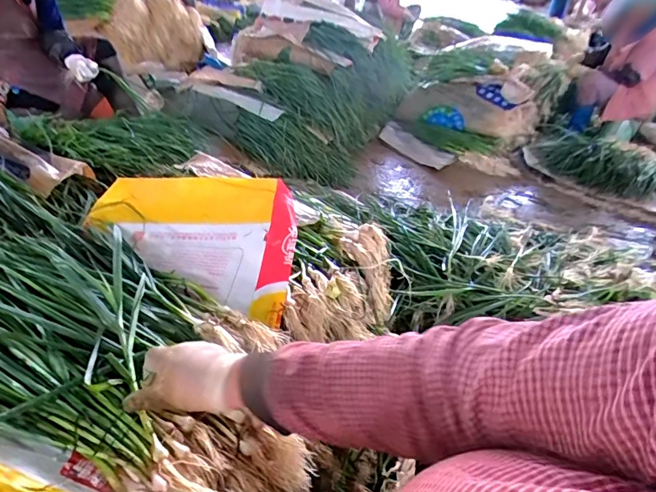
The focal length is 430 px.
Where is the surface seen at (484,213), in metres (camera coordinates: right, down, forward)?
(0.581, -0.122, 1.614)

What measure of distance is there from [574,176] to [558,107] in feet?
1.596

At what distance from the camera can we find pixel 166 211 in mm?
884

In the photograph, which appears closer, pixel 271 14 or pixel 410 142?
pixel 271 14

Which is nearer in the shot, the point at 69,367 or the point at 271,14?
the point at 69,367

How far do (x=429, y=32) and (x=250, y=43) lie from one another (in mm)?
1276

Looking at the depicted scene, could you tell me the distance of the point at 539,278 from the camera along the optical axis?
1147 mm

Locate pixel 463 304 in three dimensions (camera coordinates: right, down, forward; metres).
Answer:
(0.333, 0.143, 1.065)

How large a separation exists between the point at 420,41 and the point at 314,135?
1.248 meters

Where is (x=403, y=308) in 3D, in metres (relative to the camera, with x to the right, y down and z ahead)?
(0.187, 0.153, 1.071)

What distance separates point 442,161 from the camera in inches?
77.51

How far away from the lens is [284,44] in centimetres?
172.2

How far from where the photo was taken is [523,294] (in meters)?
1.069

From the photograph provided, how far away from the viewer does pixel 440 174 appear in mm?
1920

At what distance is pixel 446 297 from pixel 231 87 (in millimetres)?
1198

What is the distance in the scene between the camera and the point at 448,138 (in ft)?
6.544

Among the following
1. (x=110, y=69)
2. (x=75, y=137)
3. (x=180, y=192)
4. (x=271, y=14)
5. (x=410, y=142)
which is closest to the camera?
(x=180, y=192)

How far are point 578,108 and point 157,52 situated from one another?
2168 millimetres

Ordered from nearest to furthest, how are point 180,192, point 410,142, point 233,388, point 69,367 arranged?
point 233,388 < point 69,367 < point 180,192 < point 410,142

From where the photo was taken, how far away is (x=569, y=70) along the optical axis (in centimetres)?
208.4

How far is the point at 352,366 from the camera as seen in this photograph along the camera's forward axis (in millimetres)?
396

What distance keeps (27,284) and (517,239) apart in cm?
124.1

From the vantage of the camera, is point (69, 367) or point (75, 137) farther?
point (75, 137)
